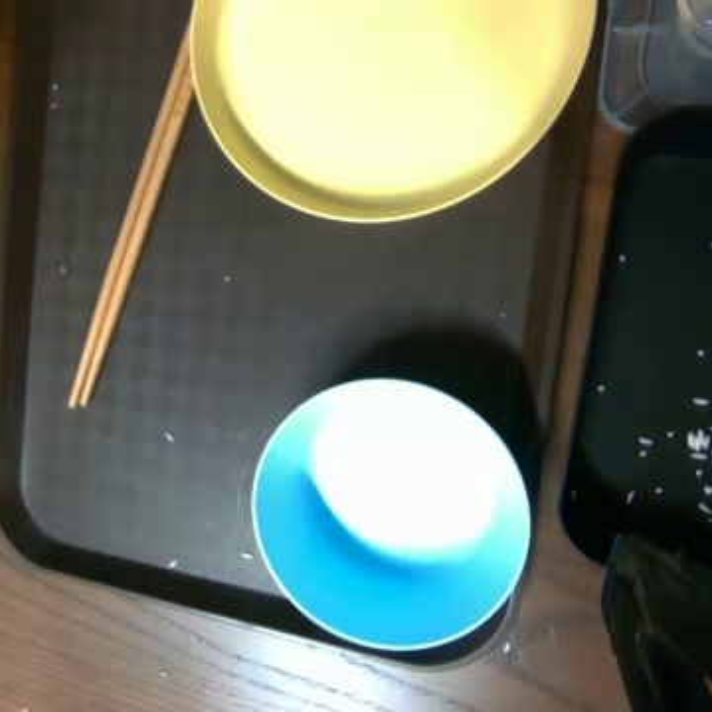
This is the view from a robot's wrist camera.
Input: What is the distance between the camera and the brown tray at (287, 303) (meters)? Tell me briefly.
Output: The brown tray at (287, 303) sits 0.334 m from the camera.
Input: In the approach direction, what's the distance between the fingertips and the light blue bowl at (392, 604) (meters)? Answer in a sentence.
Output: Looking down the gripper's axis, the fingertips are behind the light blue bowl at (392, 604) by 0.155 m.
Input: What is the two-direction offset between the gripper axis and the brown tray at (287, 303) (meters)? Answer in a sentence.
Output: Move the gripper 0.003 m to the right and 0.044 m down.
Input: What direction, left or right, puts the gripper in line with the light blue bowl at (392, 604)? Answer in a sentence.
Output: To reach the light blue bowl at (392, 604), the hand has to go right.
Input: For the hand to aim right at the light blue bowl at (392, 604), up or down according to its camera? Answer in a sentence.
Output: To point straight at the light blue bowl at (392, 604), the robot's hand shifts in its camera picture down.
